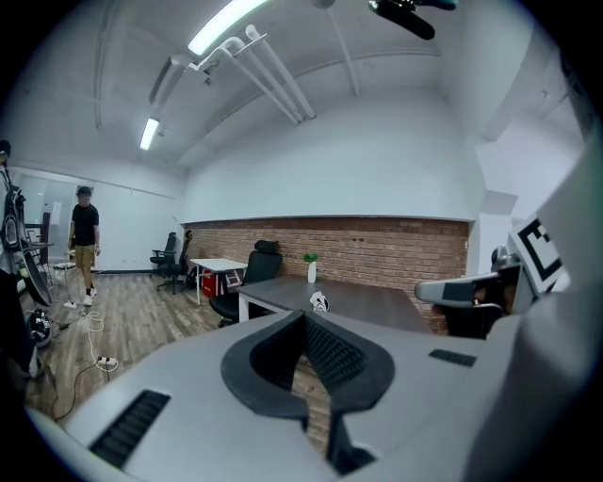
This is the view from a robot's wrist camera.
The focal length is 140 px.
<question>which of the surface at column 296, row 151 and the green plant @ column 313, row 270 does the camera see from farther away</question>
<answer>The surface at column 296, row 151</answer>
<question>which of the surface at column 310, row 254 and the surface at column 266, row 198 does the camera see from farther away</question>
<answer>The surface at column 266, row 198</answer>
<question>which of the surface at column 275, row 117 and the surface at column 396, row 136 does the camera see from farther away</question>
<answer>The surface at column 275, row 117</answer>
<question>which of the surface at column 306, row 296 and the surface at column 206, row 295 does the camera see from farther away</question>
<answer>The surface at column 206, row 295</answer>
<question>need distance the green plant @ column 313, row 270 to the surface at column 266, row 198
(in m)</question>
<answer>1.1 meters</answer>
